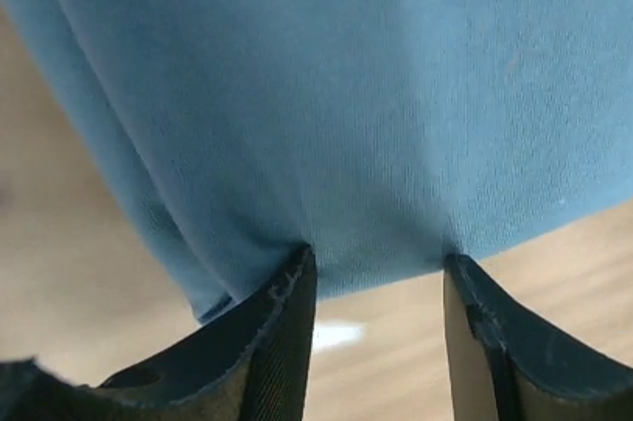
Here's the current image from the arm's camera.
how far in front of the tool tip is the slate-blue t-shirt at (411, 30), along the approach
2.5 centimetres
